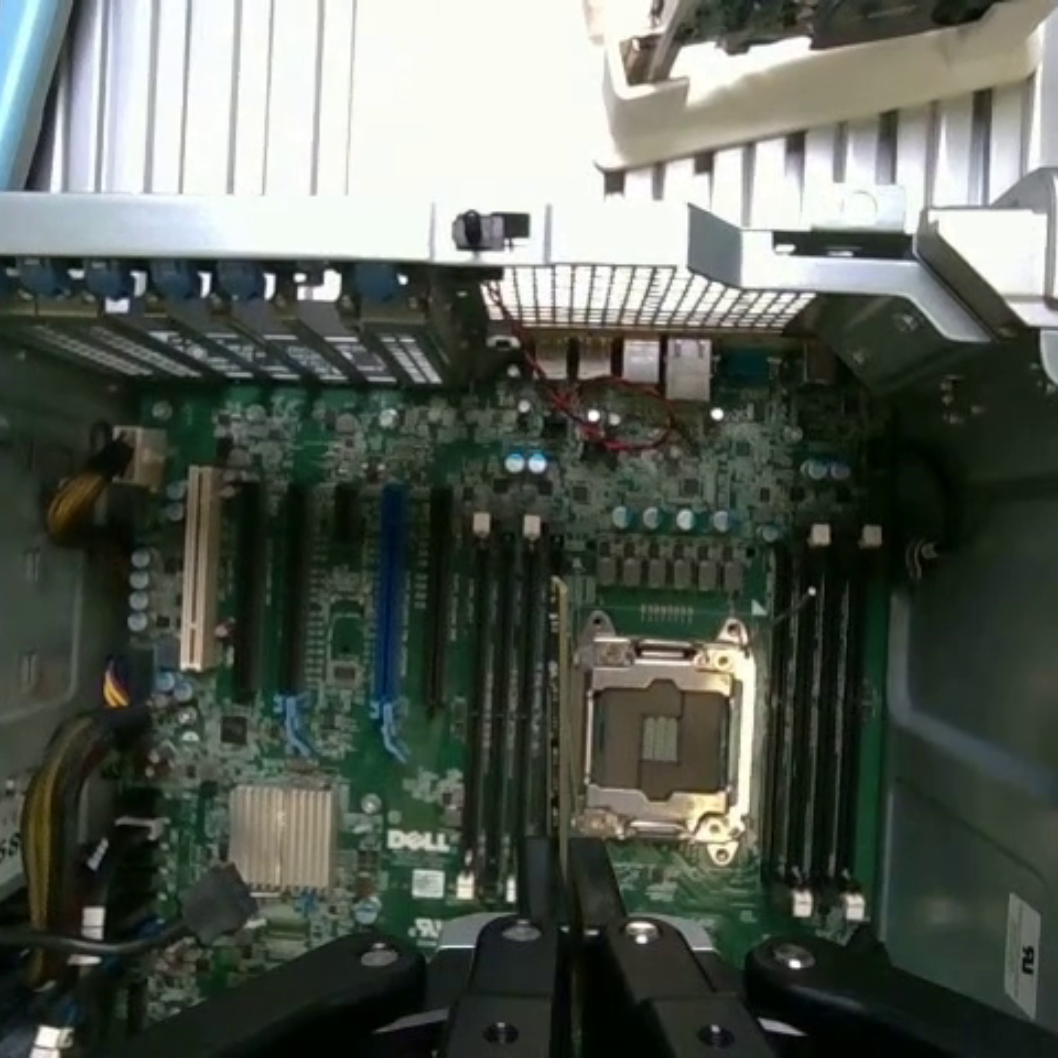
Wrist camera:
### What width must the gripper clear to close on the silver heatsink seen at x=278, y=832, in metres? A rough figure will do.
The silver heatsink seen at x=278, y=832: about 0.05m.

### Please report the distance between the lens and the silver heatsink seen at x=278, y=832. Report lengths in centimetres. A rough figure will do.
37cm.

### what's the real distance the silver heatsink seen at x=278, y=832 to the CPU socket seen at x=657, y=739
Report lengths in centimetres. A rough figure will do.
That's roughly 17cm.

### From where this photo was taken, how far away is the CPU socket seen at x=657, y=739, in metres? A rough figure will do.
Approximately 0.36m.

